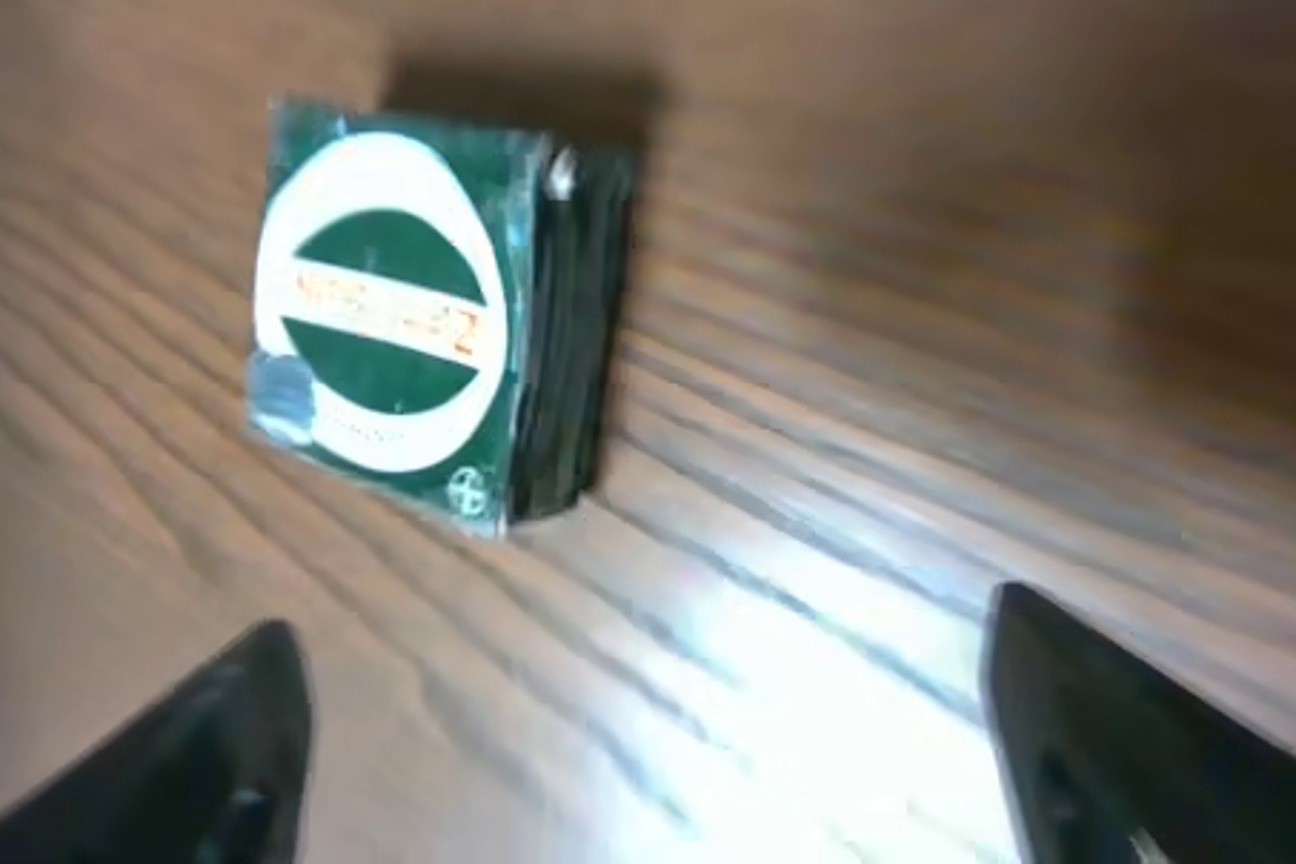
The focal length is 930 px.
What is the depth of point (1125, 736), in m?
0.067
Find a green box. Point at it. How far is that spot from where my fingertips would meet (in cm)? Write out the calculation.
Where the fingertips would meet: pixel (622, 686), depth ~ 9.5 cm
Green box: pixel (444, 221), depth ~ 14.4 cm
Forward = object depth - fingertip depth = 14.4 - 9.5 = 4.9 cm
Right of the fingertips ~ -2.8 cm
Down from the fingertips ~ -5.4 cm
Distance = sqrt(forward**2 + right**2 + down**2) = sqrt(4.9**2 + (-2.8)**2 + (-5.4)**2) = 7.8 cm
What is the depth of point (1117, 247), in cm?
12.1
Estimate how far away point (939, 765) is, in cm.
13.8
